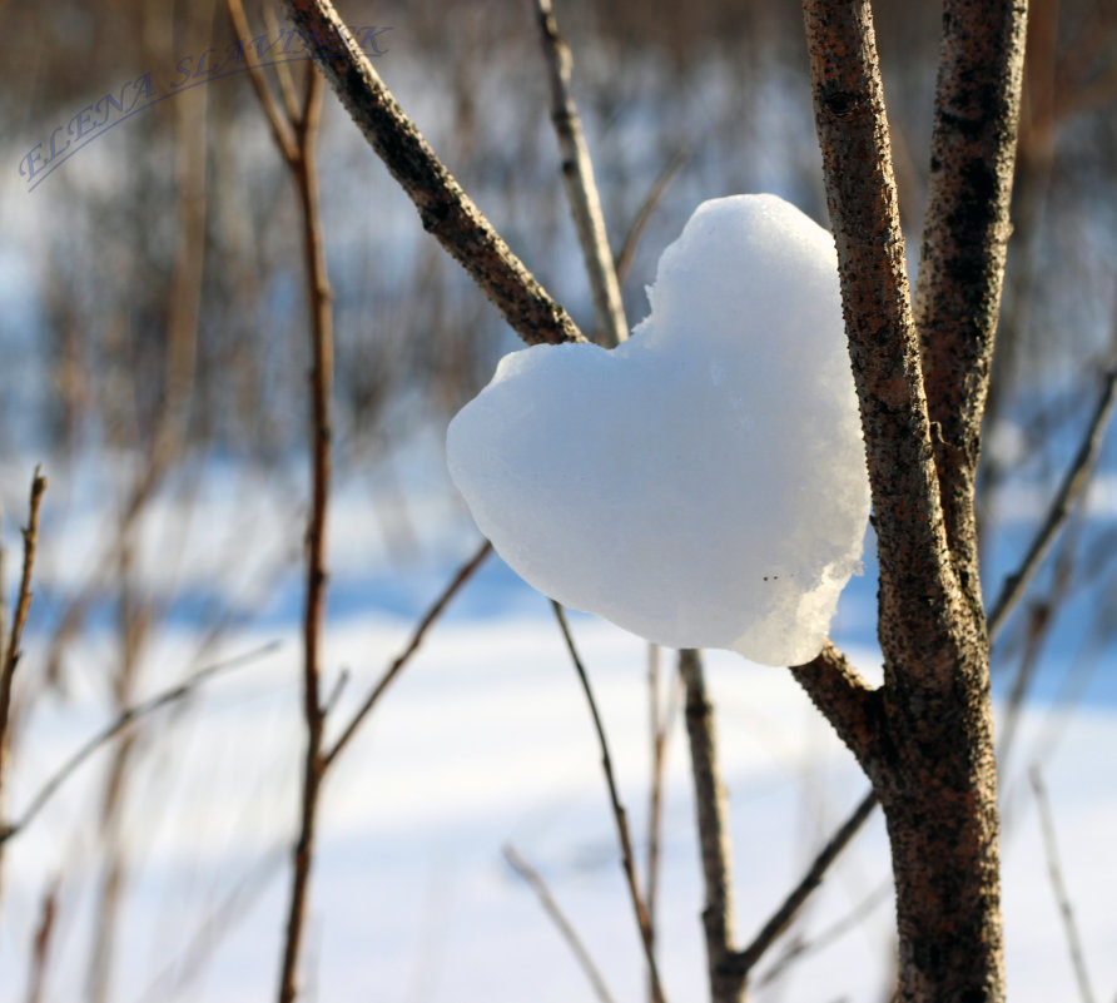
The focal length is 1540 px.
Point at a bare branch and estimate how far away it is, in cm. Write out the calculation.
Position in the image: (408, 650)
Edge pixels: (326, 765), (489, 542)
Size in the image = sqrt((489 - 326)^2 + (765 - 542)^2) = 276 px
Actual size ≈ 8.2 cm
Depth = focal length * actual size / size in the image = 1540 * 8.2 / 276 = 45.8 cm
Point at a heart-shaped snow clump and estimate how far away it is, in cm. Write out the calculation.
Position in the image: (688, 447)
Edge pixels: (594, 609), (815, 226)
Size in the image = sqrt((815 - 594)^2 + (609 - 226)^2) = 442 px
Actual size ≈ 10.2 cm
Depth = focal length * actual size / size in the image = 1540 * 10.2 / 442 = 35.5 cm
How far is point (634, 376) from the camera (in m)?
0.360
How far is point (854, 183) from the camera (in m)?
0.312
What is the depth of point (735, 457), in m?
0.357
